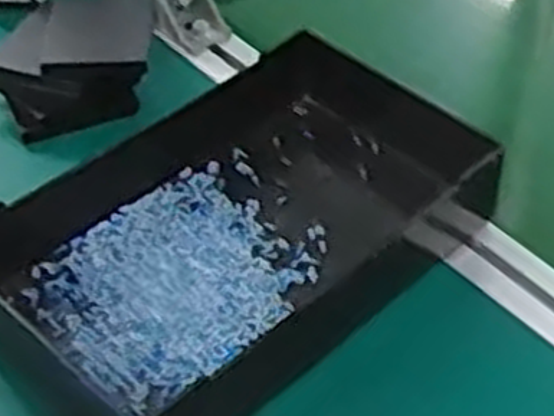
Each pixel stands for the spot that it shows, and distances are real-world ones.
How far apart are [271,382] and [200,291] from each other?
7.2 cm

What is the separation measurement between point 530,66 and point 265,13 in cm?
36.7

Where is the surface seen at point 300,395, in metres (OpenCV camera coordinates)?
(0.012, 0.092, 0.554)

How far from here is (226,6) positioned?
85.0cm

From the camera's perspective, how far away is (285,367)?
0.547 m

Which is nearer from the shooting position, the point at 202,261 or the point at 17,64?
the point at 202,261

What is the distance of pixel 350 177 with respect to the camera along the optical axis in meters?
0.641

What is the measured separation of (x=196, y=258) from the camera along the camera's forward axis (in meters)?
0.609

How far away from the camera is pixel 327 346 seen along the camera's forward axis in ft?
1.843

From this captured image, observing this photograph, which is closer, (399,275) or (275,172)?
(399,275)

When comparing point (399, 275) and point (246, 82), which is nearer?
point (399, 275)

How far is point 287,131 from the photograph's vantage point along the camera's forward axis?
703 millimetres

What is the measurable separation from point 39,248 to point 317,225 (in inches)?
5.79

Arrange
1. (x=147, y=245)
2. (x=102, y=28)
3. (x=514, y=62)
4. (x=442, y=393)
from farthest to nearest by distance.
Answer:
(x=514, y=62) → (x=102, y=28) → (x=147, y=245) → (x=442, y=393)

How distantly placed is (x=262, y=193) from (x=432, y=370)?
149 mm

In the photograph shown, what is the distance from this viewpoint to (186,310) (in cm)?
58.5

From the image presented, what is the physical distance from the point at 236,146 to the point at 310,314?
0.555 ft

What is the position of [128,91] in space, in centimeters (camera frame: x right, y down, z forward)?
(-9.2, -7.3, 70.6)

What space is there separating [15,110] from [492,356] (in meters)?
0.329

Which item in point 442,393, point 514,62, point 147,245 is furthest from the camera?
point 514,62

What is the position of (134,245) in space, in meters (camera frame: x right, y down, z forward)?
(-0.076, 0.020, 0.616)

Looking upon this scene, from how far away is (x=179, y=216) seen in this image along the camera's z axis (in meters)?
0.631

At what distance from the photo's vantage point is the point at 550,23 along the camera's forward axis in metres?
1.100
